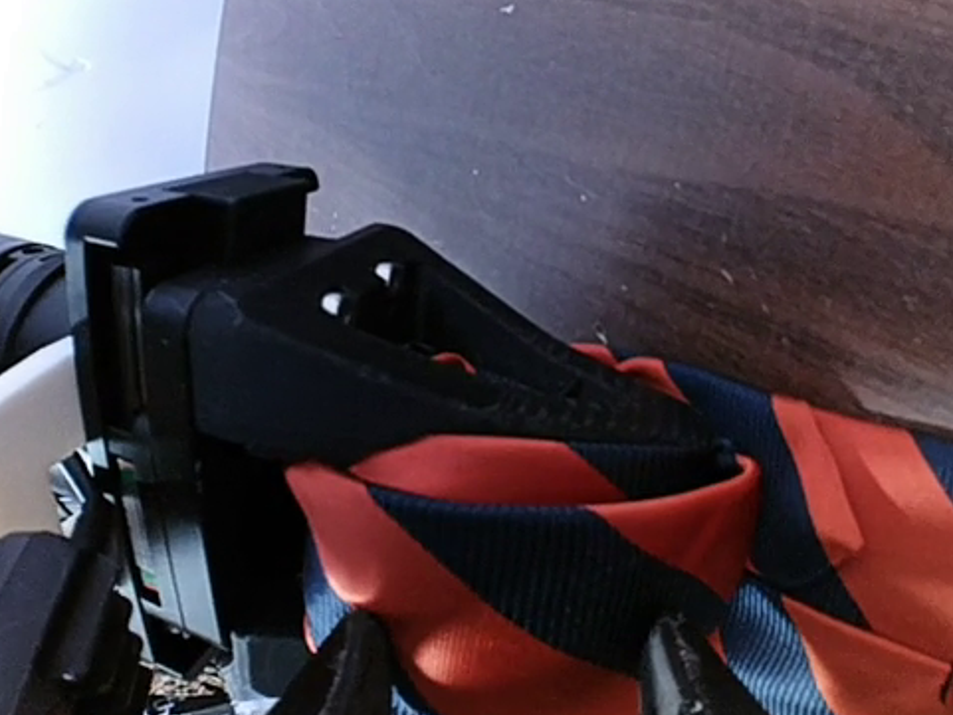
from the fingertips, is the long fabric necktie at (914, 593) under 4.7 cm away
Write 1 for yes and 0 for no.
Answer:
0
